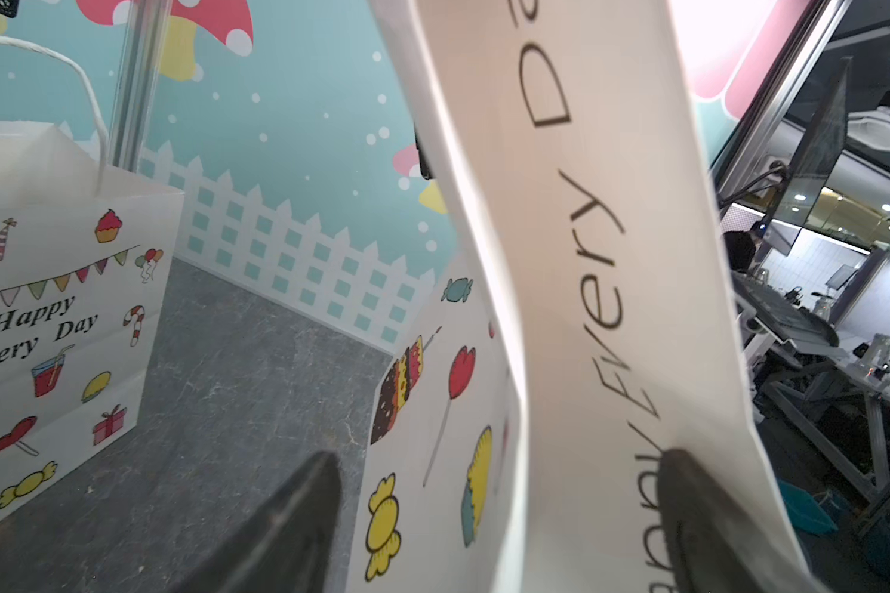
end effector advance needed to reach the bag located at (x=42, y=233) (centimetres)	19.1
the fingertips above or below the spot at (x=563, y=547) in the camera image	above
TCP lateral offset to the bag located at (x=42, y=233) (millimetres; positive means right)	-312
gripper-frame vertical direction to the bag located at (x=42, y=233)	down
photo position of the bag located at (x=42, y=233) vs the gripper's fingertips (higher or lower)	higher
